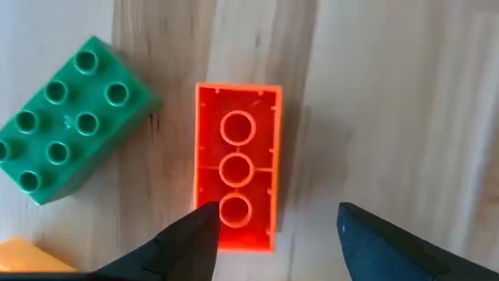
- Does the red-orange block at (238,117) fall outside a 0.08 m radius around the gripper's fingertips? Answer in JSON.
- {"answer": false}
- In terms of horizontal position, does the green brick at (57,140) sit left of the gripper? Answer in JSON.
- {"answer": true}
- Should the gripper move down or up in the image to stay away from the green brick at (57,140)? Answer in JSON.
- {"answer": "down"}
